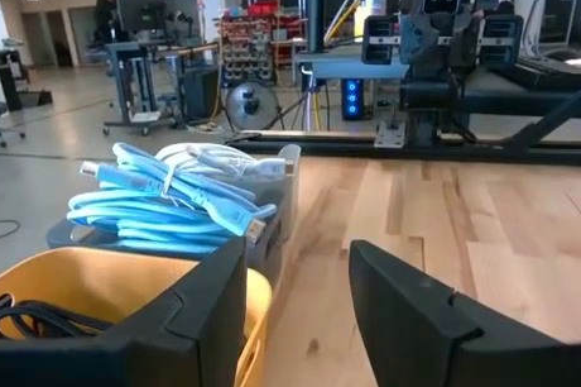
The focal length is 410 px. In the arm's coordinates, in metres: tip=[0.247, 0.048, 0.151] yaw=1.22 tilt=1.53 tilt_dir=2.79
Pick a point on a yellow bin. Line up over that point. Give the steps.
Yellow bin: at (96, 282)
Where the gripper would land: below the picture
Offset right in the picture ~ -0.157 m
Offset up in the picture ~ 0.187 m
Picture right, in the arm's axes = (cos(yaw), sin(yaw)) = (cos(1.22), sin(1.22)) = (0.344, 0.939)
Picture up, in the arm's axes = (-sin(yaw), cos(yaw)) = (-0.939, 0.344)
Move = offset right * picture right + offset up * picture up = -0.157 * (0.344, 0.939) + 0.187 * (-0.939, 0.344) = (-0.230, -0.083) m
Goal = tip + move = (0.247, 0.048) + (-0.230, -0.083) = (0.017, -0.035) m
Distance to move = sqrt((-0.230)**2 + (-0.083)**2) = 0.245 m
Already lined up (within 0.02 m)? 0.245 >= 0.02, so no
